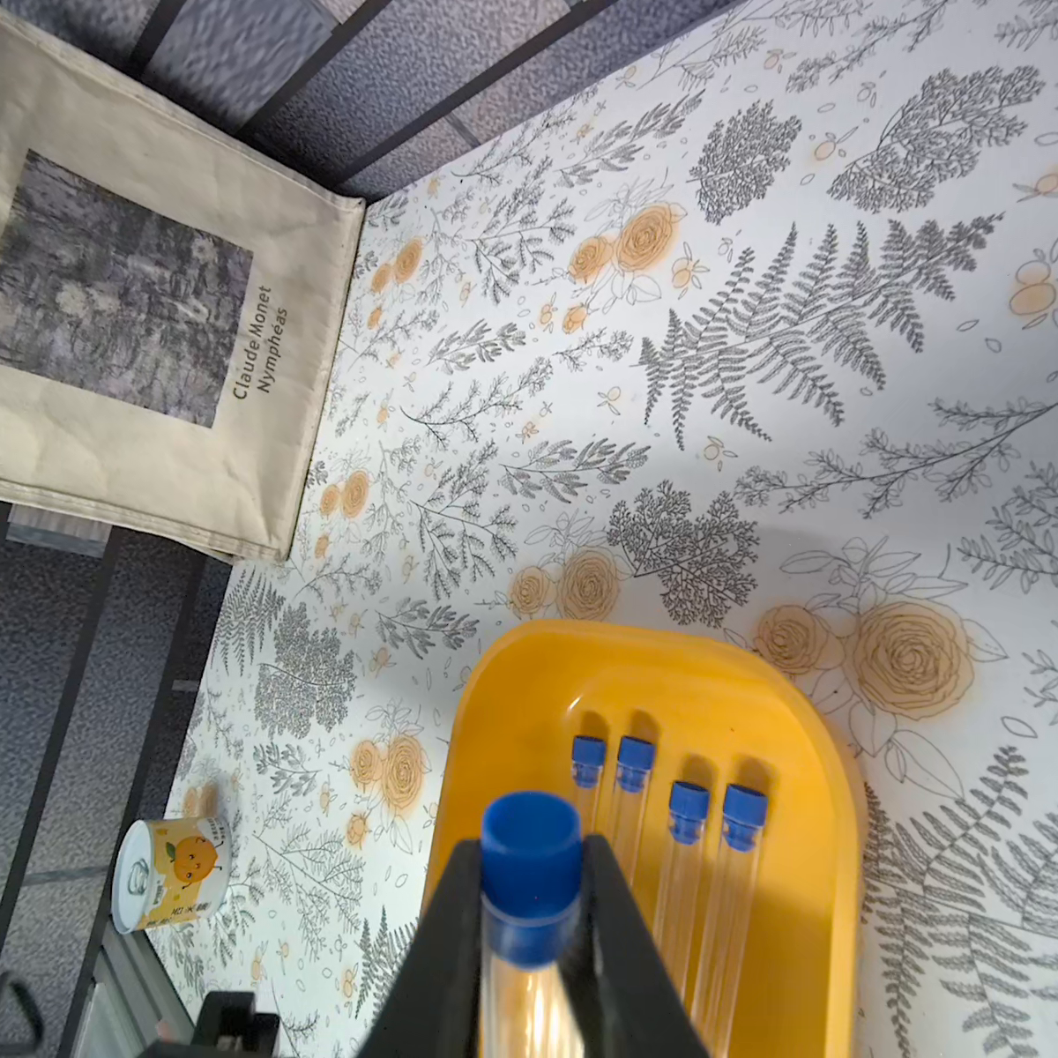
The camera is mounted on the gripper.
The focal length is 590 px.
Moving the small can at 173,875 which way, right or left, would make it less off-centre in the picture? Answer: Right.
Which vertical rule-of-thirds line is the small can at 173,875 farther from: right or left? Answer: Right.
